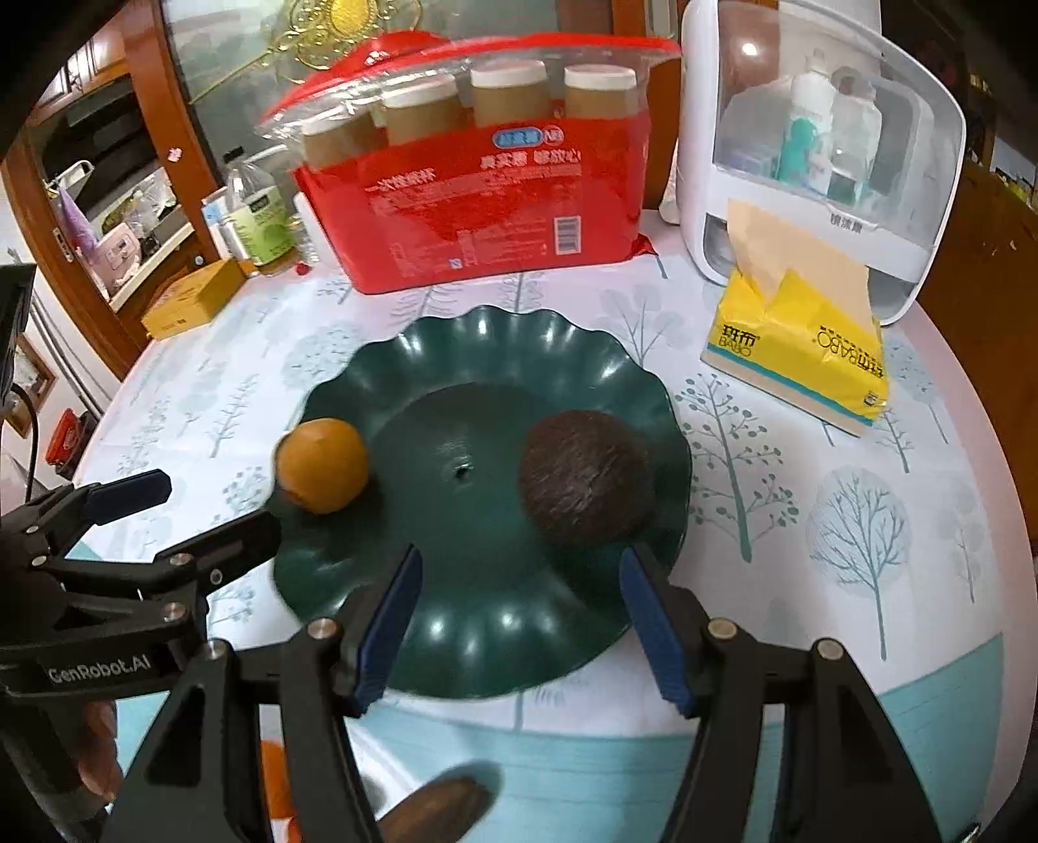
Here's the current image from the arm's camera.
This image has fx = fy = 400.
Operator: If x were measured leftward from the right edge, which of the orange at (322, 464) and the image centre would have the higher x, the object or the centre?
Options: the centre | the object
Robot: the object
Operator: Reading the objects left to right like words in a sentence, does the orange at (322, 464) come after or before the dark avocado?
Options: after | before
Robot: before
